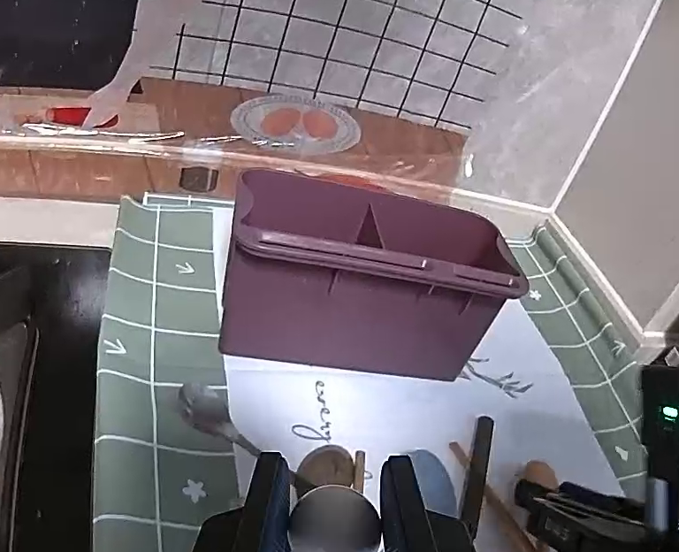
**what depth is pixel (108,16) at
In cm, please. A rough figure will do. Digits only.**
36

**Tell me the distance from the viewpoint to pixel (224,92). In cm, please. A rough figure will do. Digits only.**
43

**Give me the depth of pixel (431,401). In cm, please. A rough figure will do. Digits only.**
39

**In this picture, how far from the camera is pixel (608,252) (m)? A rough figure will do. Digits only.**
0.52

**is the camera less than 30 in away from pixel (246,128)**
Yes.

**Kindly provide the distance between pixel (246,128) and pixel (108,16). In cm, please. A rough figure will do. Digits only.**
16

